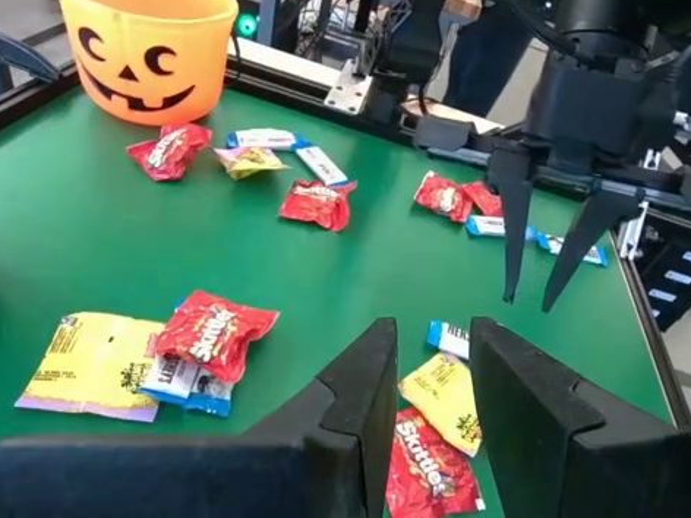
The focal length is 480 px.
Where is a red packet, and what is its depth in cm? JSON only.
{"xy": [163, 157], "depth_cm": 48.9}
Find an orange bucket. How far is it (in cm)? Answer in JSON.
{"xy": [150, 35], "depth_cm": 46.2}
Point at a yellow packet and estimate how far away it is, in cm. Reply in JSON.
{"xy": [97, 359], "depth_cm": 32.7}
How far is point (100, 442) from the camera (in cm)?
3.5
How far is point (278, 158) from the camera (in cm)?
57.6
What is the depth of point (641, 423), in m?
0.061
